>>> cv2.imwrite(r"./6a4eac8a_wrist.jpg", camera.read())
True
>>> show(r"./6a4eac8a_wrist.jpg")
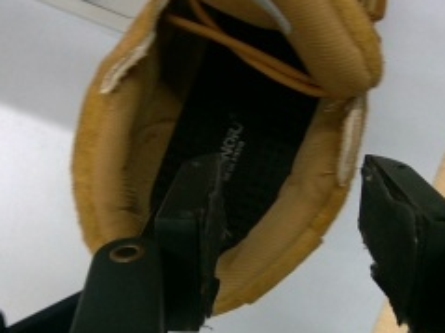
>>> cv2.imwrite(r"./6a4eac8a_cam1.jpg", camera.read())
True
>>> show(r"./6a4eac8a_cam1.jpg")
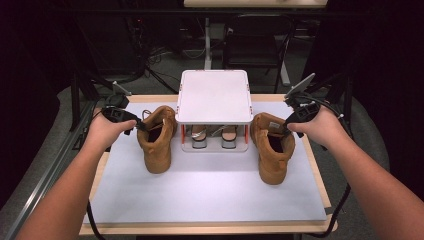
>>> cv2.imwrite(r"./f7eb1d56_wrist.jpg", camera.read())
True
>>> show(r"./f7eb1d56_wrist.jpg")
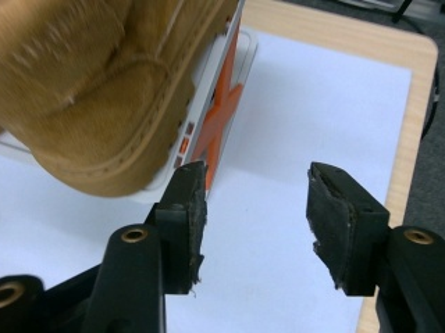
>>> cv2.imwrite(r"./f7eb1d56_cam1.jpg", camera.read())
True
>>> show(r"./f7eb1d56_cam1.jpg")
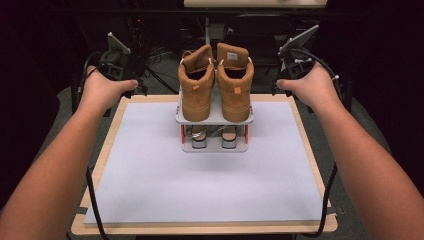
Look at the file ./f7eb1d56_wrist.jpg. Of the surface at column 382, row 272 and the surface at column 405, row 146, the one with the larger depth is the surface at column 405, row 146.
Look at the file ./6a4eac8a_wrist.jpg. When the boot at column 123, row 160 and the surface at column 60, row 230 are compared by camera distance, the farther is the surface at column 60, row 230.
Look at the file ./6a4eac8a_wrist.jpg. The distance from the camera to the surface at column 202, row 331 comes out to 296 mm.
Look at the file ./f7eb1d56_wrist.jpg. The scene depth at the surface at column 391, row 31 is 417 mm.
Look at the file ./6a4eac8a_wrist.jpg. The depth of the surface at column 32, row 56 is 285 mm.
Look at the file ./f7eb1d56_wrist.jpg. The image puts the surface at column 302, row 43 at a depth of 411 mm.
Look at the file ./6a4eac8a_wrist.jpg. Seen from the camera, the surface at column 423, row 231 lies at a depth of 71 mm.
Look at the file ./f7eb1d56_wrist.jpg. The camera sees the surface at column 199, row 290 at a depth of 367 mm.
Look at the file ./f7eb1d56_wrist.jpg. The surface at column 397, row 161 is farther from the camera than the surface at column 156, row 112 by 197 mm.
